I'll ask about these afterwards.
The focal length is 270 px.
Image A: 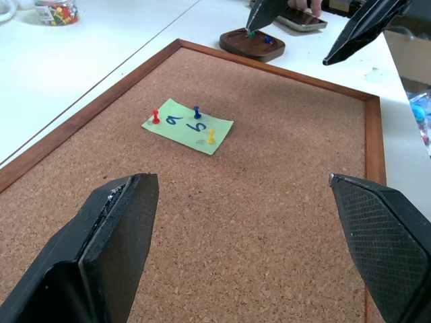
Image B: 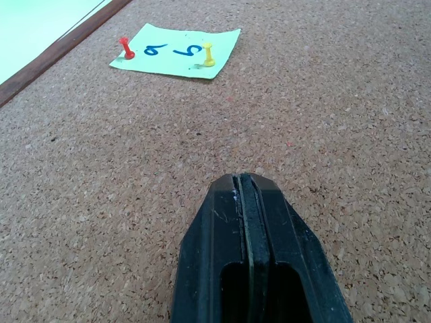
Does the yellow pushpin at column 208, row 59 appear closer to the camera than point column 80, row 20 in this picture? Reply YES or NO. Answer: YES
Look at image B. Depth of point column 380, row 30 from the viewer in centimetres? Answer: Approx. 17.3 cm
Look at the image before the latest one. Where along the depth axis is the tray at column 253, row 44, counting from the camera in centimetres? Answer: Approx. 42.1 cm
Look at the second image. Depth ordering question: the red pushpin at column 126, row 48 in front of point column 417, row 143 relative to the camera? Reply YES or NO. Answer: NO
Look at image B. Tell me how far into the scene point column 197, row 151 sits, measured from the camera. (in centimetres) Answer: Approx. 12.6 cm
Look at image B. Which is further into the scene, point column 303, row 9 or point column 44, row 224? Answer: Point column 303, row 9
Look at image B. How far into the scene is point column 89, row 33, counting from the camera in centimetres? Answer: Approx. 21.9 cm
